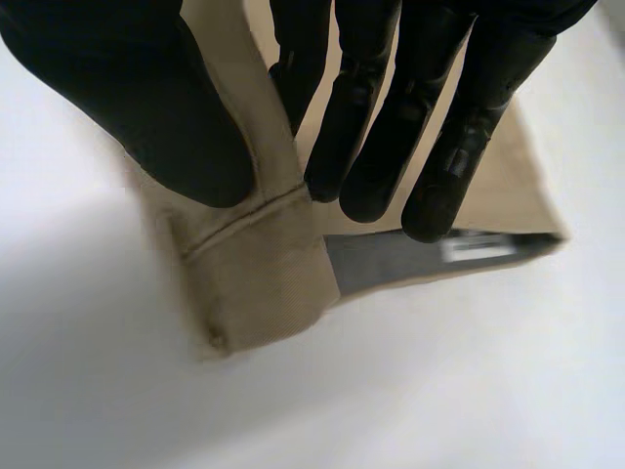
Operator: Is the spot at pixel [266, 401] farther from the camera than the spot at pixel [479, 283], or is it the other way around?
(1) the spot at pixel [479, 283]
(2) the spot at pixel [266, 401]
Robot: 1
Operator: Depth estimate for the spot at pixel [518, 320], please.
(1) 7.2 cm
(2) 13.9 cm
(3) 3.7 cm
(4) 27.0 cm
Robot: 4
Operator: depth of the spot at pixel [288, 379]
(1) 19.4 cm
(2) 32.0 cm
(3) 11.8 cm
(4) 7.1 cm
Robot: 1
Operator: Compare the spot at pixel [414, 417] with the spot at pixel [616, 154]: which one is closer to the camera?
(1) the spot at pixel [414, 417]
(2) the spot at pixel [616, 154]
Robot: 1
Operator: Where along the depth axis is the spot at pixel [344, 293], counting from the camera?
(1) 52.9 cm
(2) 14.0 cm
(3) 34.0 cm
(4) 21.8 cm
Robot: 4
Operator: How far is the spot at pixel [344, 293] from the spot at pixel [616, 154]?
(1) 88.0 cm
(2) 338.5 cm
(3) 44.9 cm
(4) 172.6 cm
Robot: 3
